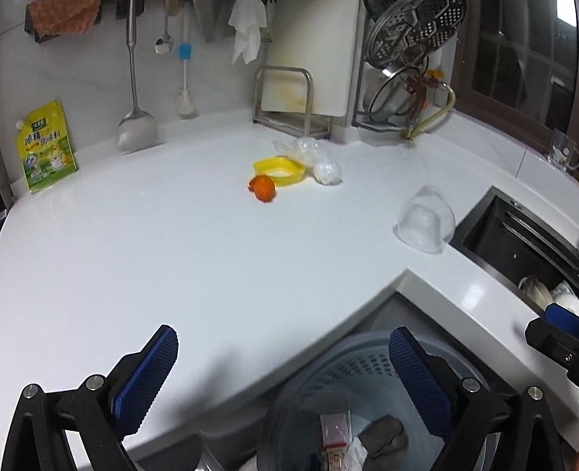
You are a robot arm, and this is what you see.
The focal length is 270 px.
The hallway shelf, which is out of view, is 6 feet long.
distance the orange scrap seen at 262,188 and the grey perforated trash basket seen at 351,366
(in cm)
approximately 25.2 centimetres
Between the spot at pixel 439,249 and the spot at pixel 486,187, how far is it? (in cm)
approximately 40.6 centimetres
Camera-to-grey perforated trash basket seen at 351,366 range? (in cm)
approximately 28.8 centimetres
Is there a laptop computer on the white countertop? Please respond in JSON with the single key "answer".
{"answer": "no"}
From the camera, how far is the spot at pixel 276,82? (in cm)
approximately 58.4 centimetres
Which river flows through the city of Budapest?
The Danube flows through Budapest.
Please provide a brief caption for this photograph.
Robot gripper above a kitchen counter
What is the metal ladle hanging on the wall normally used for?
Scooping and serving liquid food
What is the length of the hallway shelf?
6 feet
